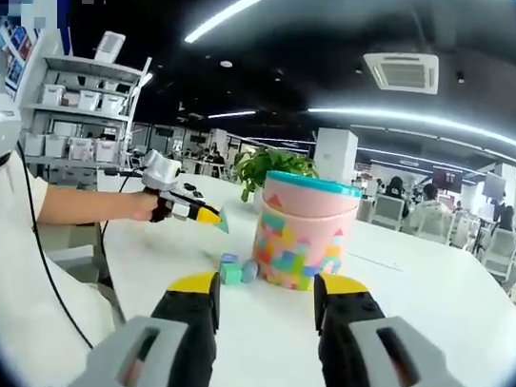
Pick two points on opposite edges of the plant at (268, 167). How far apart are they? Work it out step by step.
Real size ≈ 27.9 cm
Edges: (238, 178), (301, 156)
Apparent size = sqrt((301 - 238)^2 + (178 - 156)^2) = 67 px
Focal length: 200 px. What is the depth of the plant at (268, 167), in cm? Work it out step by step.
Depth = focal length * real size / apparent size = 200 * 27.9 / 67 = 83.3 cm
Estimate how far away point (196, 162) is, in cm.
619.4
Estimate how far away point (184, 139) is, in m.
6.14
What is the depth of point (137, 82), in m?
1.97
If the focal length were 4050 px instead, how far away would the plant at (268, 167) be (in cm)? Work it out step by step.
Depth = focal length * real size / apparent size = 4050 * 27.9 / 67 = 1686.5 cm
